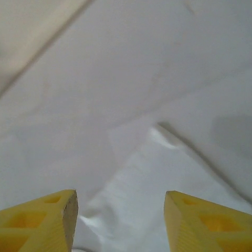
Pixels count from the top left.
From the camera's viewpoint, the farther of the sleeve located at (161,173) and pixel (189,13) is the sleeve located at (161,173).
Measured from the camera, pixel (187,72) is 7.3 in away.
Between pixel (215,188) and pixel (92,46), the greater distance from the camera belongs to pixel (92,46).
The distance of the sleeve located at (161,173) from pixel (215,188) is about 2.0 in.
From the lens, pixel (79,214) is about 11.6 in away.
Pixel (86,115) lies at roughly 10.3 in from the camera.
